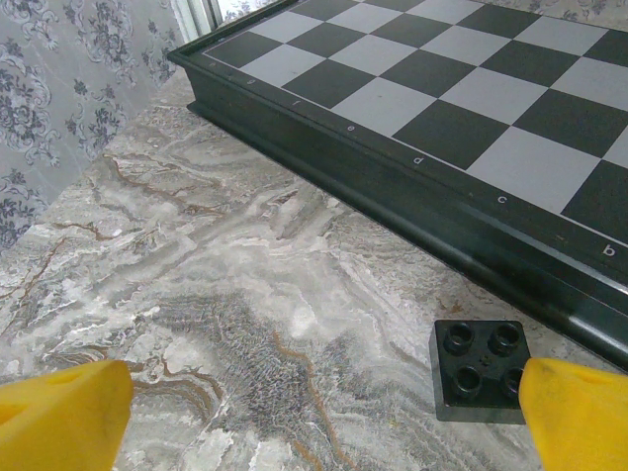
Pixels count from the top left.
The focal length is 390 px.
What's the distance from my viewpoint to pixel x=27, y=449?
64mm.
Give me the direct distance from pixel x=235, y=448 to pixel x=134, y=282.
99mm.
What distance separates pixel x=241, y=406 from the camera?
152mm.
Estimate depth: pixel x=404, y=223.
188mm.
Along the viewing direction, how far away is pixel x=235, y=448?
142mm.
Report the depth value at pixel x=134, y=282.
197mm.
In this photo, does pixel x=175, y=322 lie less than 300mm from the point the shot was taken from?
Yes.
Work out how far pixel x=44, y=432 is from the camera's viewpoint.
67mm.
